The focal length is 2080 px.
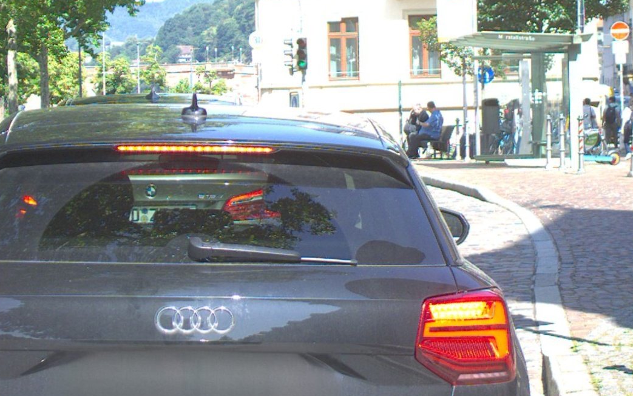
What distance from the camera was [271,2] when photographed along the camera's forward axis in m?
68.8

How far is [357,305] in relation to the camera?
501cm

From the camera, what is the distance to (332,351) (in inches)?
191

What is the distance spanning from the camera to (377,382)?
16.2 feet

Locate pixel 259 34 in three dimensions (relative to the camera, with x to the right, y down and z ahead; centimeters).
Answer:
(-189, -538, 6893)

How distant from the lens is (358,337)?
505 cm

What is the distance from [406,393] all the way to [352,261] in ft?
1.40

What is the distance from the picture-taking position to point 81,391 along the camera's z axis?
4.89m

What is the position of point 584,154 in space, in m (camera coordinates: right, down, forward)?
(4.67, -0.75, 36.53)

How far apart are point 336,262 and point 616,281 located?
10809mm

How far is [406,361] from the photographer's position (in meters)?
5.12

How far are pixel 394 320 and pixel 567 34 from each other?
31543 millimetres

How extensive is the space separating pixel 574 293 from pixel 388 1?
53972 millimetres

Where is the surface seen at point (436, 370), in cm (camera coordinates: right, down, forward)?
(28, 41, 499)

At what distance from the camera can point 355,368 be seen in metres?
4.96

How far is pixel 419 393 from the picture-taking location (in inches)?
199

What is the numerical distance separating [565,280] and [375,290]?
1124 cm

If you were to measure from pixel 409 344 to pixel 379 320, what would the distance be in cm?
10
